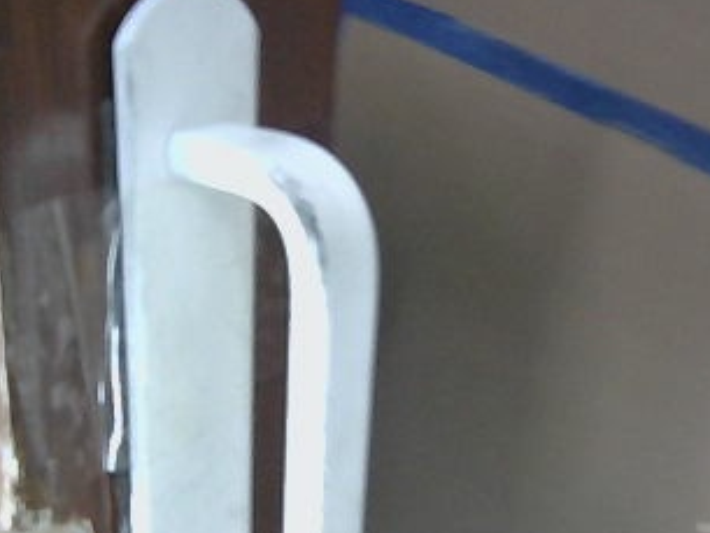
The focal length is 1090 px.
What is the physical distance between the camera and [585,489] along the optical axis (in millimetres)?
316

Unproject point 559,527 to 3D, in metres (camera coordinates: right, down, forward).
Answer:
(0.062, 0.079, 0.325)

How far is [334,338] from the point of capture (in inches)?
6.08

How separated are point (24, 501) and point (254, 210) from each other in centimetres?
5.7

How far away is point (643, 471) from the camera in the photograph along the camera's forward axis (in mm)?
303

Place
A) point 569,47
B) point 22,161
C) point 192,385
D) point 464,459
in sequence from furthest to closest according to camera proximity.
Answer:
1. point 464,459
2. point 569,47
3. point 192,385
4. point 22,161

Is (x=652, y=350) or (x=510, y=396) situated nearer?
(x=652, y=350)

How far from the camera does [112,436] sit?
168mm

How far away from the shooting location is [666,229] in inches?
11.20

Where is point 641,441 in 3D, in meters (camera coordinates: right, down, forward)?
(0.080, 0.049, 0.302)

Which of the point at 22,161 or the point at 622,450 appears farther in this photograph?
the point at 622,450

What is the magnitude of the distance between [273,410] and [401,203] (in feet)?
0.506

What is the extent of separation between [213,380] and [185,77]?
1.92 inches

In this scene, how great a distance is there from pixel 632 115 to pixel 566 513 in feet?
0.389

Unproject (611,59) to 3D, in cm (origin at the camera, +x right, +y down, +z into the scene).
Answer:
(6.5, -5.2, 28.4)

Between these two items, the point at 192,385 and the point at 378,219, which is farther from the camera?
the point at 378,219

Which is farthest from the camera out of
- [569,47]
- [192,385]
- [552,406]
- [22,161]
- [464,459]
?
[464,459]

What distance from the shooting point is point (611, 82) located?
286mm

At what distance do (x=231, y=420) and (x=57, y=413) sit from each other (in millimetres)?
33

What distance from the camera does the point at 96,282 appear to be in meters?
0.160

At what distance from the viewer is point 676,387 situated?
29.2 cm

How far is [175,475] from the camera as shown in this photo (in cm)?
17.6

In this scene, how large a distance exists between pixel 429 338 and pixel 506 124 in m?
0.072
